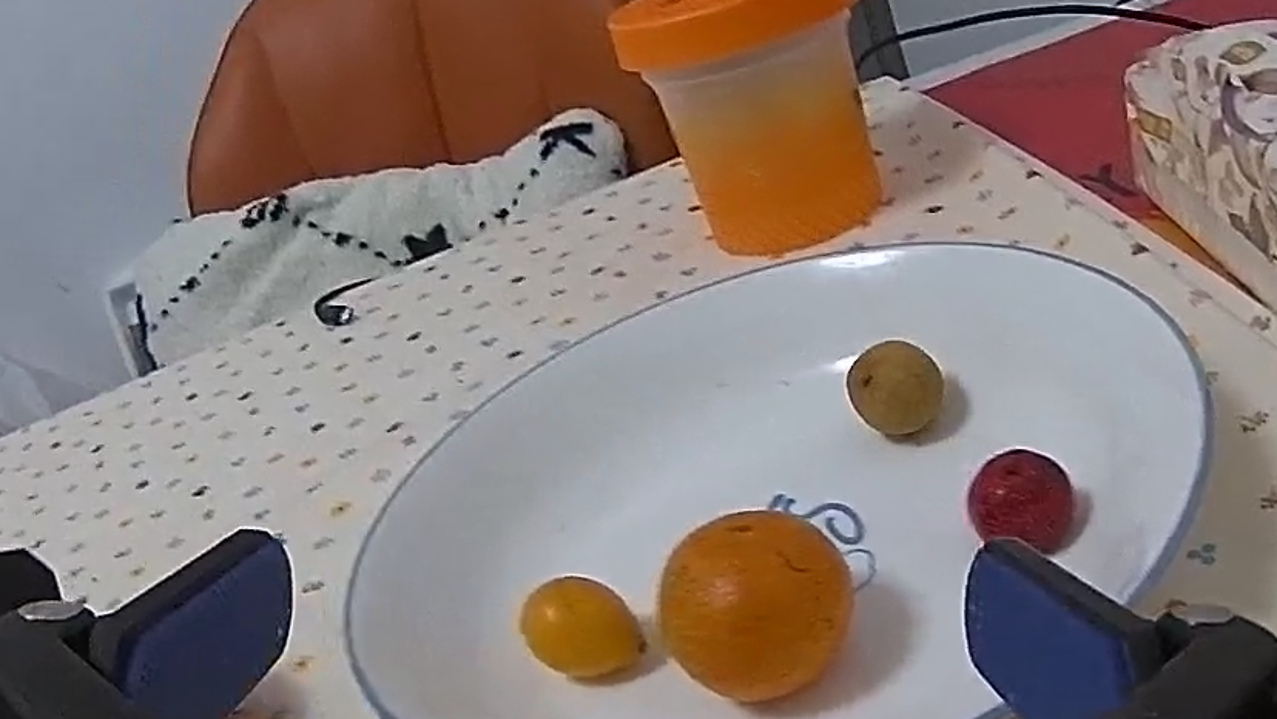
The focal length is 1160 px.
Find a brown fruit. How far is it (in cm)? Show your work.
Location: (893, 386)
Edges: (860, 352), (935, 427)
Apparent span = sqrt((935 - 860)^2 + (427 - 352)^2) = 106 px
True span: about 2.8 cm
Distance from the camera = focal length * true span / apparent span = 1160 * 2.8 / 106 = 30.6 cm
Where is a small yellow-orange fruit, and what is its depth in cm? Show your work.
Location: (580, 624)
Edges: (523, 600), (642, 659)
Apparent span = sqrt((642 - 523)^2 + (659 - 600)^2) = 133 px
True span: about 3.0 cm
Distance from the camera = focal length * true span / apparent span = 1160 * 3.0 / 133 = 26.2 cm
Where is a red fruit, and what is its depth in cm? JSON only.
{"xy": [1018, 494], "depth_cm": 23.5}
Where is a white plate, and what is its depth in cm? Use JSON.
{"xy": [1128, 315], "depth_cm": 25.6}
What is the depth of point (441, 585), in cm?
27.8
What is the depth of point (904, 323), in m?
0.32
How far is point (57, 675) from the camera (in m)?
0.08
